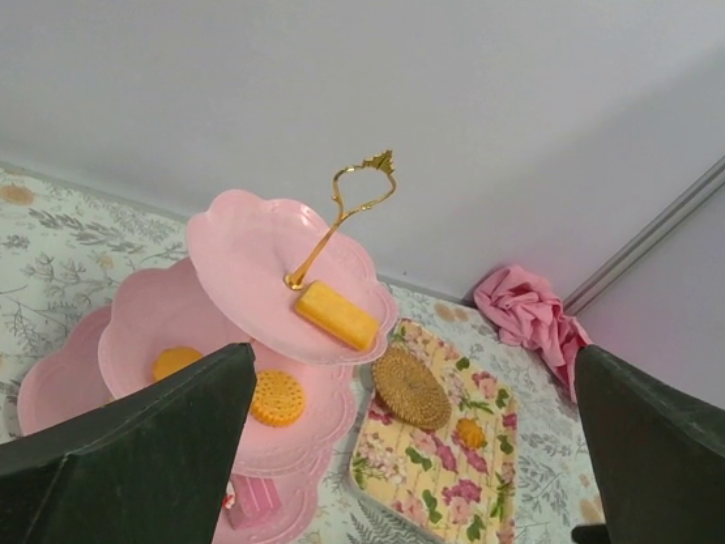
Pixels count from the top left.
distant one of the spot at column 473, row 32, the cake stand at column 247, row 245 ... the spot at column 473, row 32
the spot at column 474, row 187 camera depth ... 788 mm
viewer distance to the spot at column 246, row 370 ... 147 mm
camera range to the spot at column 67, row 283 ... 552 mm
more distant: the spot at column 213, row 421 or the spot at column 84, row 467 ... the spot at column 213, row 421
the spot at column 18, row 168 camera range ... 633 mm
the spot at column 474, row 187 → the cake stand at column 247, row 245 length ... 469 mm
